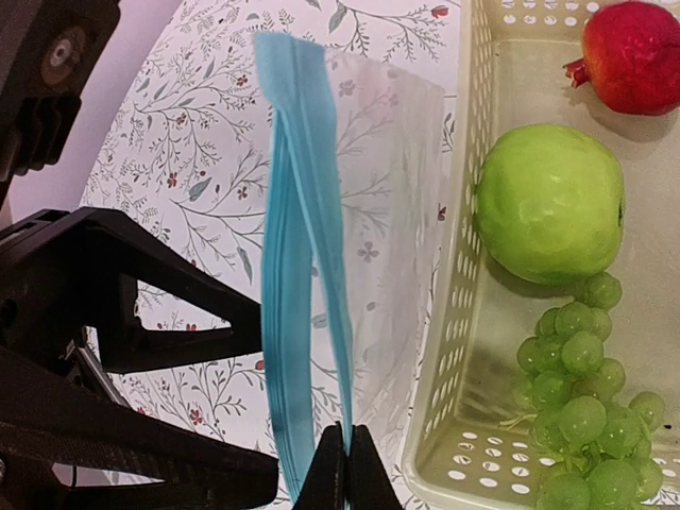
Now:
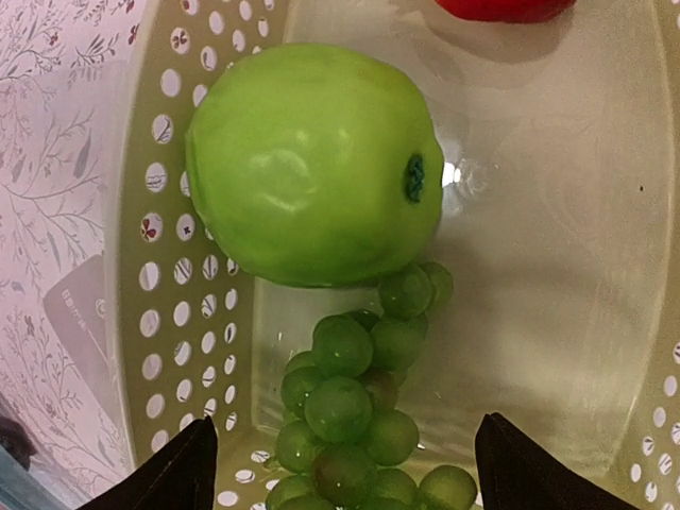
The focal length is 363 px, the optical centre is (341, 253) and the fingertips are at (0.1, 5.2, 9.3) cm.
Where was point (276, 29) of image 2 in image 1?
[492, 107]
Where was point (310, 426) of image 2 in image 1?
[567, 365]
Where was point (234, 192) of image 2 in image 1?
[539, 207]
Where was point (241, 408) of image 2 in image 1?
[454, 397]
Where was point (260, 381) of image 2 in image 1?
[468, 376]
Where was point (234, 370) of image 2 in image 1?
[460, 360]
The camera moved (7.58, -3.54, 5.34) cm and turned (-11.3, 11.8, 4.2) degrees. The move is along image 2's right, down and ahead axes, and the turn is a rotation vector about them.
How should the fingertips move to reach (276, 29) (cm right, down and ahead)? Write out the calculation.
Match in image 1: (492, 107)
Lens distortion: too large to triangulate
Estimated depth: about 14.3 cm
Right of the camera: about -3.0 cm
Down from the camera: about -10.3 cm
Offset = (right, down, depth) - fingertips = (-3.0, -10.3, 14.3) - (0.1, 5.2, 9.3) = (-3.1, -15.5, 5.0) cm
Between the fingers? no
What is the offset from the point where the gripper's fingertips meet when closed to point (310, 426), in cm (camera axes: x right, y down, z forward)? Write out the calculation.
Match in image 1: (567, 365)
Lens distortion: too large to triangulate
Estimated depth: about 9.4 cm
Right of the camera: about -0.9 cm
Down from the camera: about 4.9 cm
Offset = (right, down, depth) - fingertips = (-0.9, 4.9, 9.4) - (0.1, 5.2, 9.3) = (-1.0, -0.3, 0.1) cm
Between the fingers? yes
